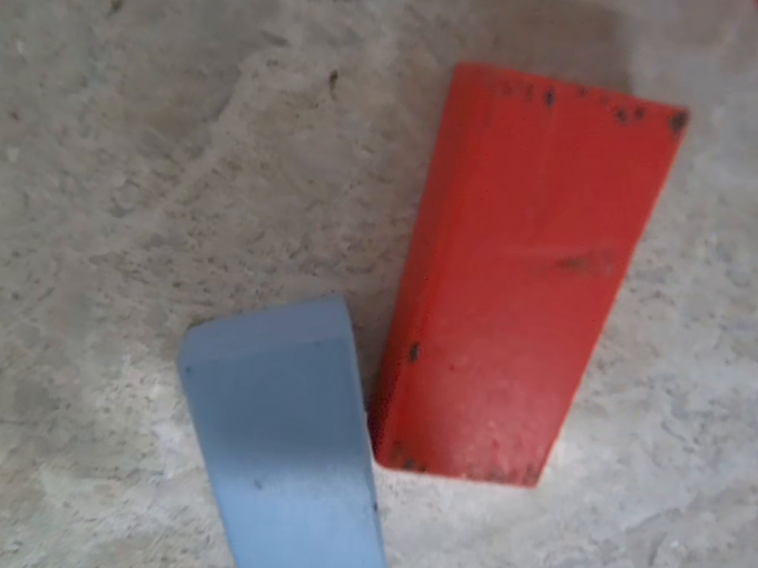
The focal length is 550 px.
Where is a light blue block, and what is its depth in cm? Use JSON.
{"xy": [287, 472], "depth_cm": 9.4}
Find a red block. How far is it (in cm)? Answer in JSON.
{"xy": [513, 275], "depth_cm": 8.1}
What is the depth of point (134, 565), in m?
0.120
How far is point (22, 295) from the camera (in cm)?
9.4
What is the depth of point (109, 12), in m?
0.077
